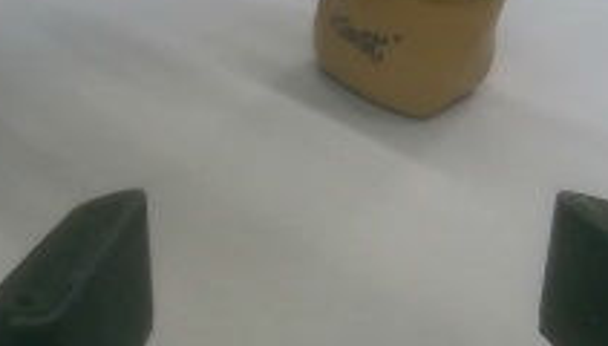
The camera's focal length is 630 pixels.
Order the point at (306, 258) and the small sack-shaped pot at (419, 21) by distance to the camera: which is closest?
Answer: point at (306, 258)
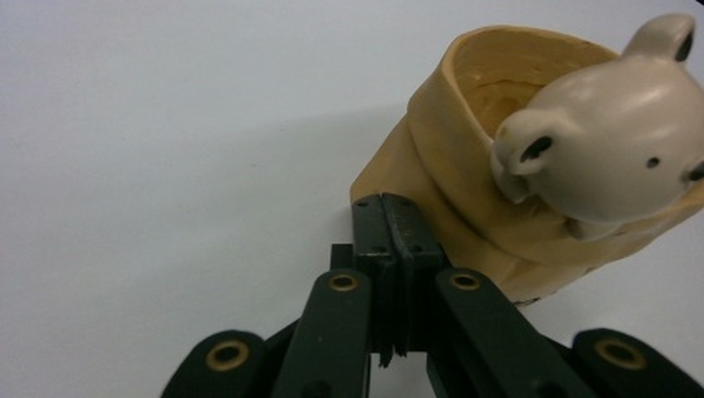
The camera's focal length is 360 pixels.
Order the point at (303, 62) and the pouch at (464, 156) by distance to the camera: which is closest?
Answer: pouch at (464, 156)
